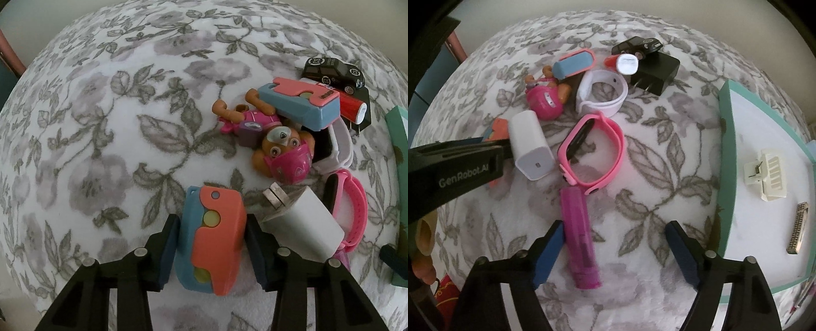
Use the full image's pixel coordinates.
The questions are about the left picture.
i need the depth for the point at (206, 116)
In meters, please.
0.151 m

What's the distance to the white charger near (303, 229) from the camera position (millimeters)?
81 mm

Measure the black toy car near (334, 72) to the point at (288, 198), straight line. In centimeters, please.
13.6 cm

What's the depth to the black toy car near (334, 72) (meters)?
0.121 m

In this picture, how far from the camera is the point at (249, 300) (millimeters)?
102 mm

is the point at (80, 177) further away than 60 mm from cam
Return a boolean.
true

